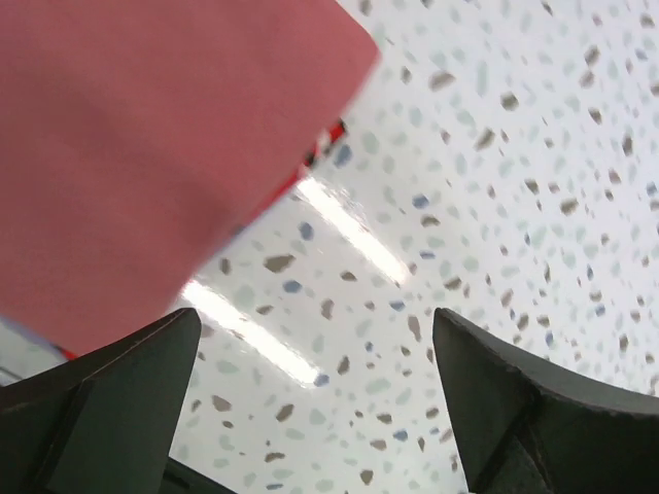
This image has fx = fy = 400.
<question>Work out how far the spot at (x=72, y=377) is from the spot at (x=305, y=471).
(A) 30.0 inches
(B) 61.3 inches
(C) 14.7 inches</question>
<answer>C</answer>
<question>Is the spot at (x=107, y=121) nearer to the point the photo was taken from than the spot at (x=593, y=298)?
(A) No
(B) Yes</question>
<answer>B</answer>
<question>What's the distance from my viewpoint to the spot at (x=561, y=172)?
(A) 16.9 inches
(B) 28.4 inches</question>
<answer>A</answer>
